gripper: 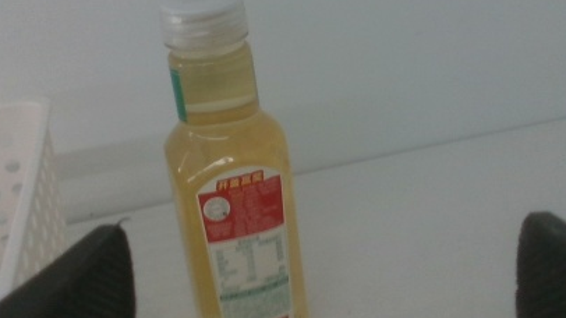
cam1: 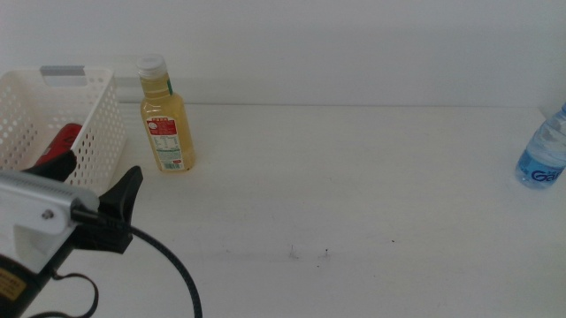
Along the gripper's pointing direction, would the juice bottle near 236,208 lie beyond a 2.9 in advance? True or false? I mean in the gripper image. true
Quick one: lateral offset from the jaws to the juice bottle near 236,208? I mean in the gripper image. 1.4 in to the left
